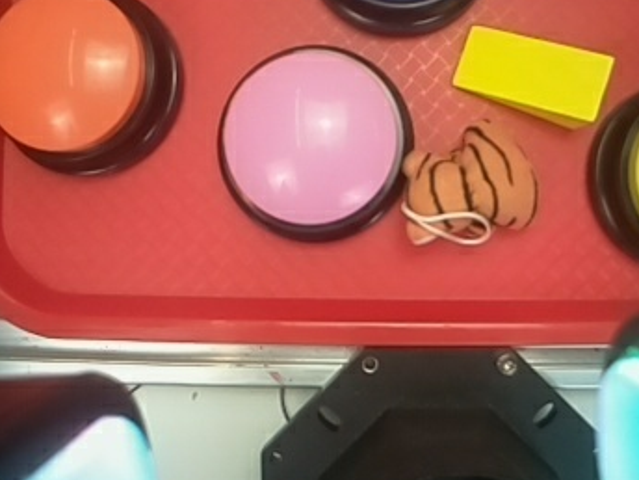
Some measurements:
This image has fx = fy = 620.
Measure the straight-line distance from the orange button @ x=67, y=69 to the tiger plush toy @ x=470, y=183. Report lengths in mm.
~185 millimetres
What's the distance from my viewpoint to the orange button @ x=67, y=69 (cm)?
~27.6 centimetres
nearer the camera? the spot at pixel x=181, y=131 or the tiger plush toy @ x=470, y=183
the tiger plush toy @ x=470, y=183
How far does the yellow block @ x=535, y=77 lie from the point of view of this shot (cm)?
~26.5 centimetres
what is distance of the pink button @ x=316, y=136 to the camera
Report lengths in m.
~0.260 metres
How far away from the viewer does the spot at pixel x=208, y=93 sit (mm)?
~300 millimetres
